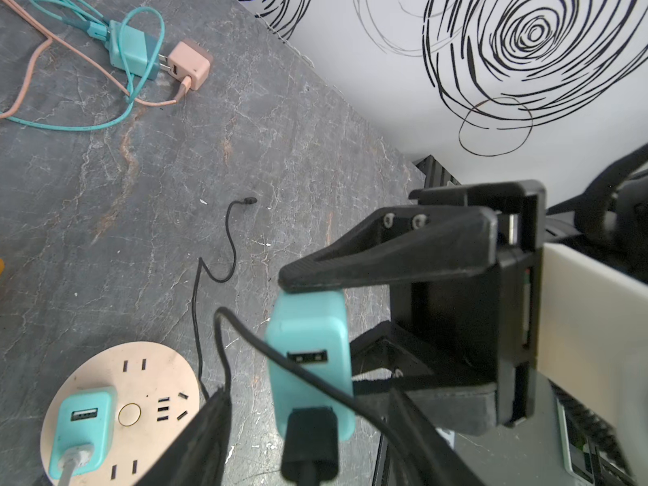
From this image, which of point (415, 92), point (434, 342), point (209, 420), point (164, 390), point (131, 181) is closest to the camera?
point (209, 420)

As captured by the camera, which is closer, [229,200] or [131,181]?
[131,181]

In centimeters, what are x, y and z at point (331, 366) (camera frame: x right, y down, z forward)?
(0.2, 3.7, 8.7)

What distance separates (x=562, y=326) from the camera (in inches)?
4.17

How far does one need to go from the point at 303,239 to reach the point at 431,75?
1.262 ft

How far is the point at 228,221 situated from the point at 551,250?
29.3 cm

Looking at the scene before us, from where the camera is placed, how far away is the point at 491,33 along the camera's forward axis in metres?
0.44

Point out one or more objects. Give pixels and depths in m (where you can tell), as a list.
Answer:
- thin black cable (195,322)
- teal charger block (307,361): 0.087 m
- black plug (309,446)

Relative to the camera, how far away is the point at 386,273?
0.324ft

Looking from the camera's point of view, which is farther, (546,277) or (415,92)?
(415,92)

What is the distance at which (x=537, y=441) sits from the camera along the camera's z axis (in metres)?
0.50

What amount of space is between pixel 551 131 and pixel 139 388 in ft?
2.32

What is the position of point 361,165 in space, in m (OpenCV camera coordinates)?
(0.066, -0.127, 0.487)

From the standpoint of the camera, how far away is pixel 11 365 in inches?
7.49

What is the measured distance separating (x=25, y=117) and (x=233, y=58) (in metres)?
0.27

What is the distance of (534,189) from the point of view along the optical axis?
105 mm

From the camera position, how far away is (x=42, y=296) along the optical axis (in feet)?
0.69

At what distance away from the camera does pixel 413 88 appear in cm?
53.2
